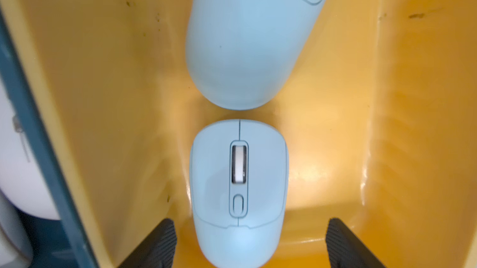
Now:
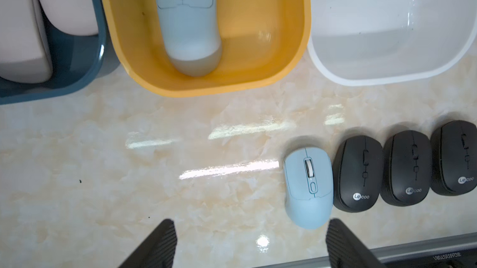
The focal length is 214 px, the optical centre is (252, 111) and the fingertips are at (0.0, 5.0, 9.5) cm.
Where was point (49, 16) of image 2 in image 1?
[14, 200]
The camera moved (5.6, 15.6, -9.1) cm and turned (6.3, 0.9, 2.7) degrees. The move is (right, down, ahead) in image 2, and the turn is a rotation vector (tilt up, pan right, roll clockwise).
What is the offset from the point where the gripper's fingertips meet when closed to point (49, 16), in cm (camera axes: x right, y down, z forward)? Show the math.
Match in image 1: (14, 200)
Lens distortion: small
Corrected for the turn = (14, 200) rotated by (-6.3, -0.9, -2.7) degrees = (-3, 243)
Shift in y = 243 - 16 = 227 px
Pixels from centre = 243 - 111 = 132 px
Depth = (focal length * move down - pixels from centre * move ahead) / shift = (214 * 15.6 - 132 * (-9.1)) / 227 = (3338.4 - (-1201.2)) / 227 = 4539.6 / 227 = 20.0 cm
Right of the camera ≈ -19.1 cm
Down from the camera ≈ -8.4 cm
Offset = (right, down, depth) - fingertips = (-19.1, -8.4, 20.0) - (0.0, 5.0, 9.5) = (-19.1, -13.4, 10.5) cm
If I closed now, would that point be between the fingertips? no
